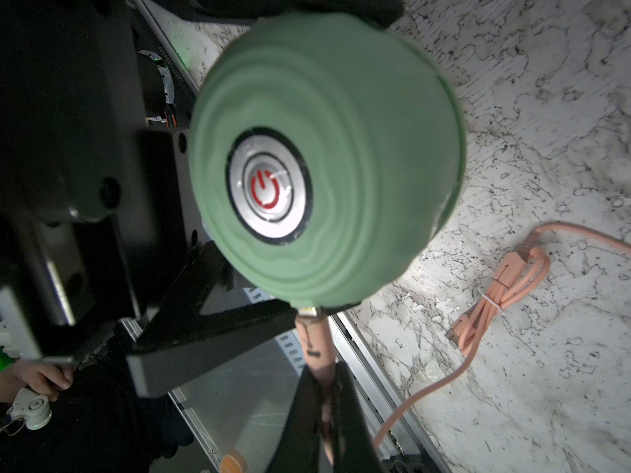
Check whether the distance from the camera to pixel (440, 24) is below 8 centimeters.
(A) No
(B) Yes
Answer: A
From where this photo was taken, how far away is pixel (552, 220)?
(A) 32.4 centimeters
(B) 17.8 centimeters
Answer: B
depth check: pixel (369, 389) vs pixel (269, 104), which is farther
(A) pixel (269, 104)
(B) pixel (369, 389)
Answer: B
